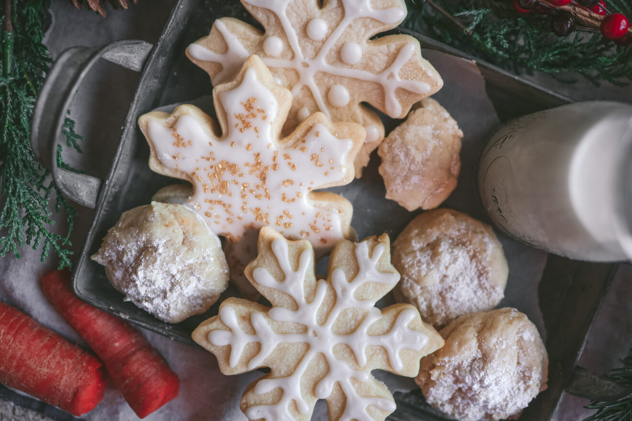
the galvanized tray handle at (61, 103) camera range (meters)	0.217
